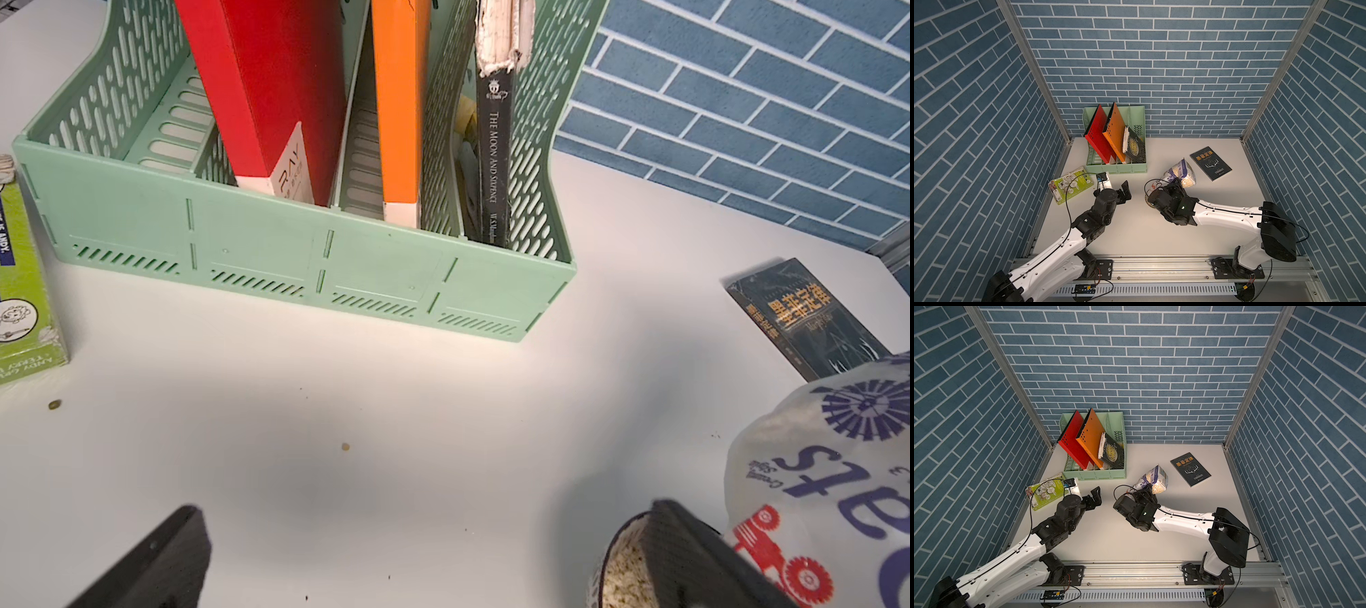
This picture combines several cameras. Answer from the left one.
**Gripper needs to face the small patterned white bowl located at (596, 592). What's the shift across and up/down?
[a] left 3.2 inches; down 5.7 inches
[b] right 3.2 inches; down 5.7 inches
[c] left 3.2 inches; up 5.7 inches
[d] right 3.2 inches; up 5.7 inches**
[b]

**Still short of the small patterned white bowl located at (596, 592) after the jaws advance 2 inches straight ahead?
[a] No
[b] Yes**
[b]

